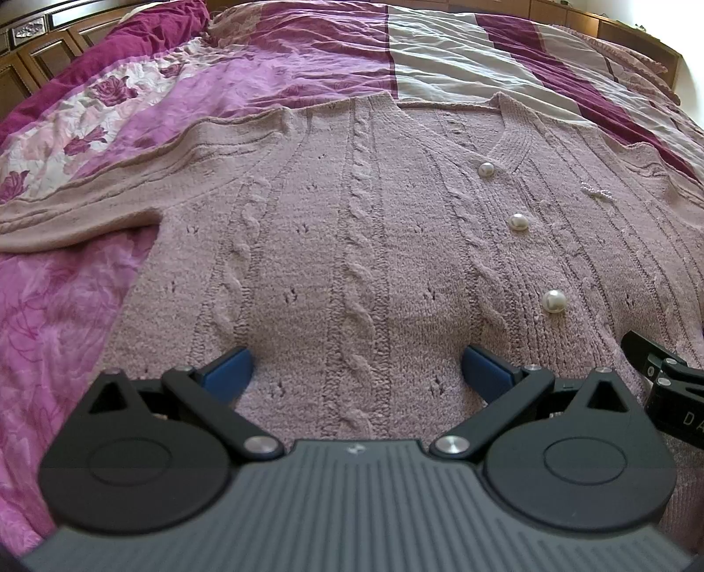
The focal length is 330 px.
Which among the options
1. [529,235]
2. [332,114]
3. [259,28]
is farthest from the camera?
[259,28]

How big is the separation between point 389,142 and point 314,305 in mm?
189

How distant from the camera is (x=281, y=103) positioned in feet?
1.221

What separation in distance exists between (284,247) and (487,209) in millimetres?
138

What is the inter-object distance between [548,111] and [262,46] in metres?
0.723

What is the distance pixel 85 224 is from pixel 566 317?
14.38 inches

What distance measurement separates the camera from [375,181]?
0.788 ft

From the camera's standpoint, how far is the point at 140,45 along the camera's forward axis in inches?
23.21

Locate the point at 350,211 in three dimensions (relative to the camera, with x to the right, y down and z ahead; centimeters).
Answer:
(-0.4, -3.9, 21.1)

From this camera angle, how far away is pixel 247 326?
0.503 ft

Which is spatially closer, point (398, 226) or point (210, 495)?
point (210, 495)

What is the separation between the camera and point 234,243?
194mm

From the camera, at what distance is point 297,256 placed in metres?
0.185

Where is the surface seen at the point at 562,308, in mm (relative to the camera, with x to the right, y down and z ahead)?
(108, 20, 147)

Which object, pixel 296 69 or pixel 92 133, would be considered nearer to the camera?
pixel 92 133

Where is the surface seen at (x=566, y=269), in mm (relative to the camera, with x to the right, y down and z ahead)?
(129, -1, 172)

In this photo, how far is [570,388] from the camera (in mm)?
75

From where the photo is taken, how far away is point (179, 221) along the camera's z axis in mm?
195

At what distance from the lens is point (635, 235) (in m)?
0.191

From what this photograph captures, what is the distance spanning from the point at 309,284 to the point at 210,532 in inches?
5.55

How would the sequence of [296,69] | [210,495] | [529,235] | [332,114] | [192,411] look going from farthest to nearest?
1. [296,69]
2. [332,114]
3. [529,235]
4. [192,411]
5. [210,495]

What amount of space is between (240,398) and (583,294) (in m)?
0.189

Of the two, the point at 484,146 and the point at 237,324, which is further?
the point at 484,146
